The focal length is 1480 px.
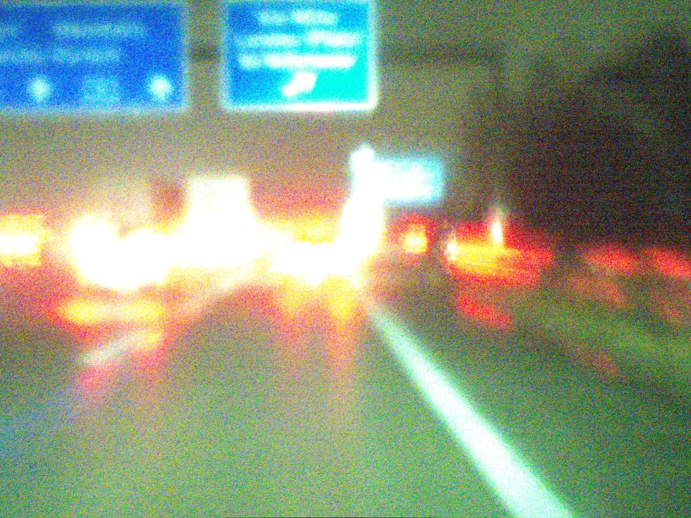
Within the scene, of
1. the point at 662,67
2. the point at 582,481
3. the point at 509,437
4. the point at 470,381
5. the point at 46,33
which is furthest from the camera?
the point at 46,33

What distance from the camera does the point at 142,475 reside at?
30.7ft

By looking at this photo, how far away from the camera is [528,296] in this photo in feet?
99.0

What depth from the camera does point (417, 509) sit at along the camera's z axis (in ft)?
27.4

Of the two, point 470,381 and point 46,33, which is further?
point 46,33

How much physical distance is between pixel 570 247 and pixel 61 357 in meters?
22.4

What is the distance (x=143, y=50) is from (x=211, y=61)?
2153 millimetres

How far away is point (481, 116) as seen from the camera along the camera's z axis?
4603 centimetres

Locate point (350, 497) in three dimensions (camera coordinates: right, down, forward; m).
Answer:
(0.03, 1.39, 8.66)

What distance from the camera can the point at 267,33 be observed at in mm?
45962

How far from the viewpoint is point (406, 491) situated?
350 inches

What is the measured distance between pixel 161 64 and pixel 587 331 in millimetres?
25951

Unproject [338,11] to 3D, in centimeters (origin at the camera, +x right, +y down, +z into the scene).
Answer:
(-21, -765, 4595)

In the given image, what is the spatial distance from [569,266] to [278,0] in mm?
21256

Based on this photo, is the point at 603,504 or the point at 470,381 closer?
the point at 603,504

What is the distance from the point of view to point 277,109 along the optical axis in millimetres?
45944

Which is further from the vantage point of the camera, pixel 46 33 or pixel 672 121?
pixel 46 33

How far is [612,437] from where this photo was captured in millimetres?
11551

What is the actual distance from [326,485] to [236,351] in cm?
3750

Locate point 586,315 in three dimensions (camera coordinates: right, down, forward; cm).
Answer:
(383, 90, 2359)

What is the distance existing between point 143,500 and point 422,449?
2516 mm

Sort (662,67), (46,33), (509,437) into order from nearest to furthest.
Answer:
(509,437) < (662,67) < (46,33)

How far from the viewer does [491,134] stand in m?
46.2
